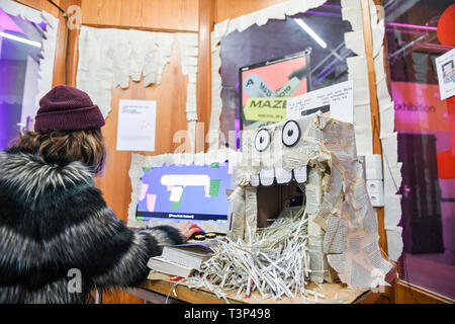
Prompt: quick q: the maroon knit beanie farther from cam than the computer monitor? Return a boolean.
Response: False

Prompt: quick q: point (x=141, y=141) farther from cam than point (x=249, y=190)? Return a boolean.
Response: True

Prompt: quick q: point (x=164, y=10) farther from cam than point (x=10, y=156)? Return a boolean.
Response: True

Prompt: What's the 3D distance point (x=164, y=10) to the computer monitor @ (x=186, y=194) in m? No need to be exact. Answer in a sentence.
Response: I'd say 1.2 m.

